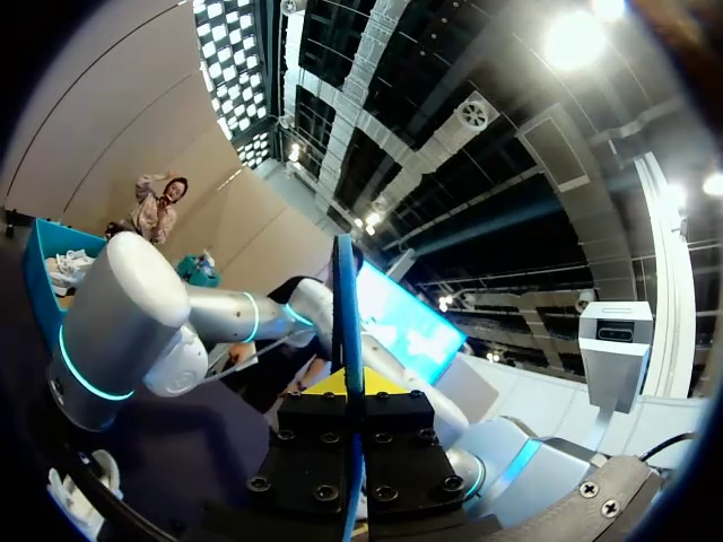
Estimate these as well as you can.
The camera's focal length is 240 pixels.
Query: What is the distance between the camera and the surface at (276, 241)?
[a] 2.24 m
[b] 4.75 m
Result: [a]
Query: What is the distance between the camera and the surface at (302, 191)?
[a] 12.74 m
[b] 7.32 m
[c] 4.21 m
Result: [b]
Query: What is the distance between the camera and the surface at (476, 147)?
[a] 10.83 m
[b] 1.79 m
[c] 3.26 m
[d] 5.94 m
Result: [c]
